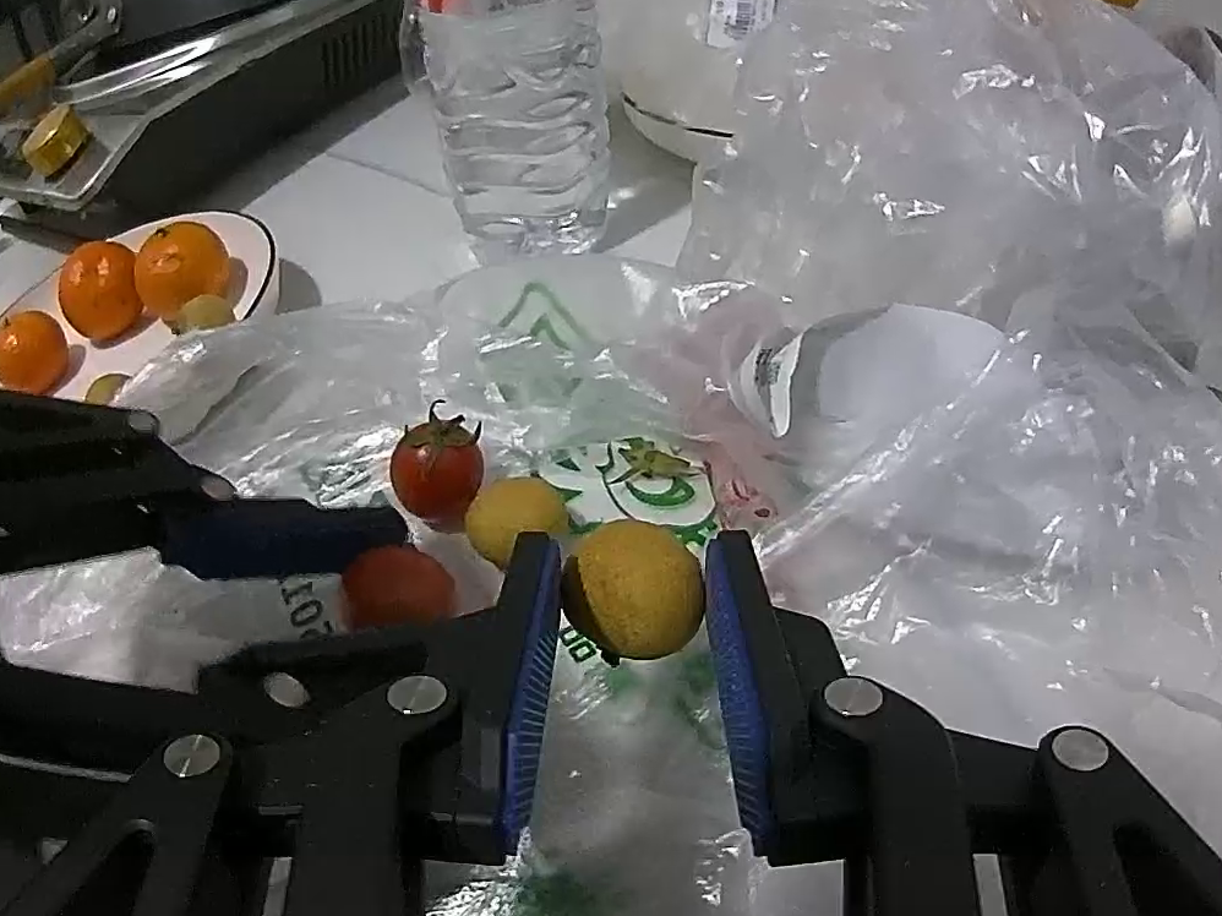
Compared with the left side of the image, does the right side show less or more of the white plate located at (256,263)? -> less
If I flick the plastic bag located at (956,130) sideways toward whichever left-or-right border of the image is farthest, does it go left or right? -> left
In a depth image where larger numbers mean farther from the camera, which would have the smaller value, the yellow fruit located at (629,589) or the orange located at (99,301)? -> the yellow fruit
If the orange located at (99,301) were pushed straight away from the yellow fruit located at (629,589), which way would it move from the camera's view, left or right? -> left
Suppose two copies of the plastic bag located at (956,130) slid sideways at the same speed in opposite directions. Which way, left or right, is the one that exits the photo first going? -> right
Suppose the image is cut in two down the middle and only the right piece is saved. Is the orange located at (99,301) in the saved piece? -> no
